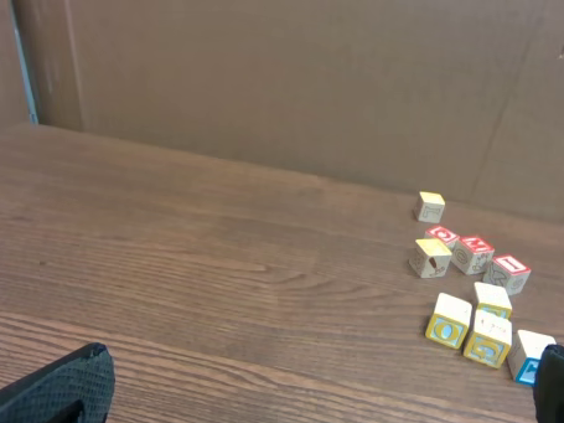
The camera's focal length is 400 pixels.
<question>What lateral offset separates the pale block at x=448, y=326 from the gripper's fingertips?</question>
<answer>0.108 m to the right</answer>
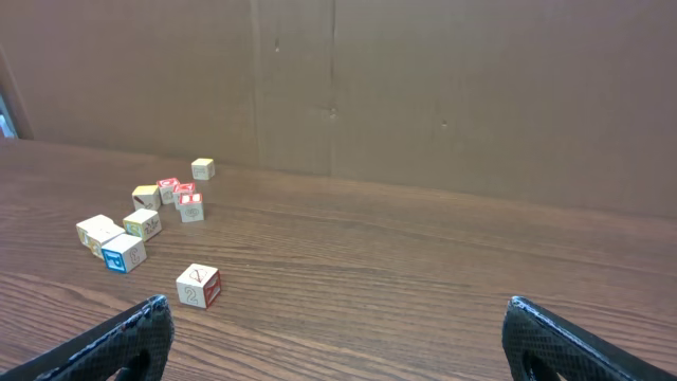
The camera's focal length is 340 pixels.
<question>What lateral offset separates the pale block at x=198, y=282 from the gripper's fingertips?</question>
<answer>0.136 m to the left</answer>
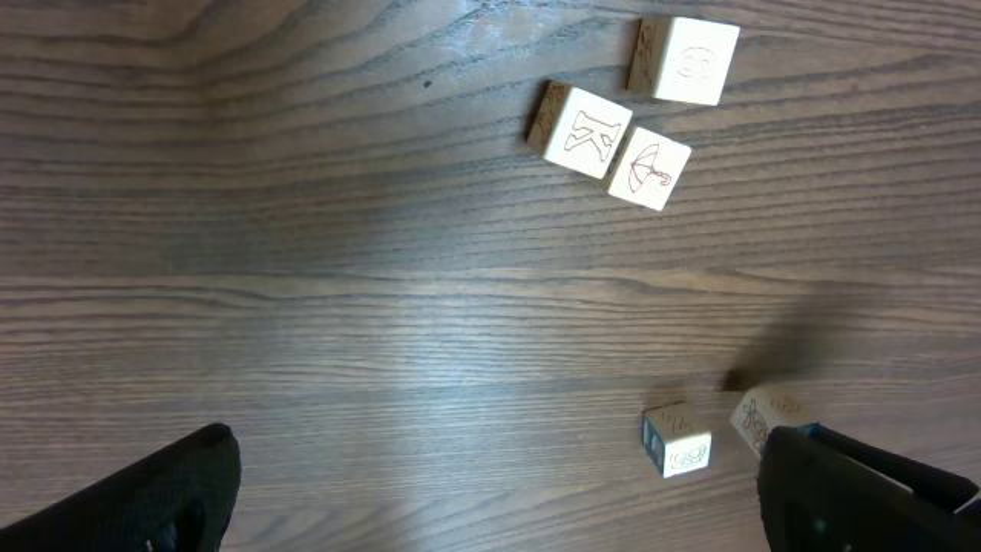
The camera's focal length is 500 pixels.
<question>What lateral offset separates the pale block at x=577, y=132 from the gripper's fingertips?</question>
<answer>0.034 m to the right</answer>
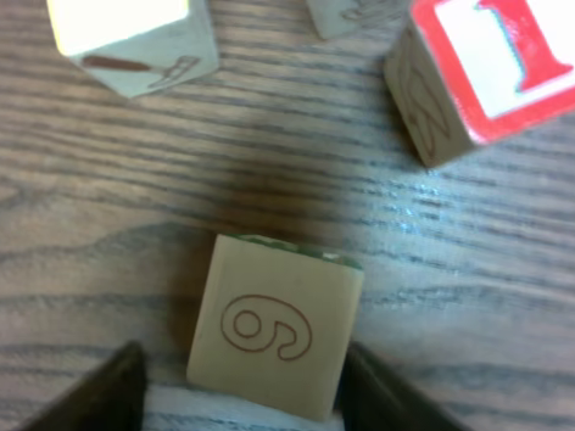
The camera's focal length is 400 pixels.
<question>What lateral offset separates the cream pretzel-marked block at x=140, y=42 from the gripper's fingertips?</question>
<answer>0.022 m to the left</answer>
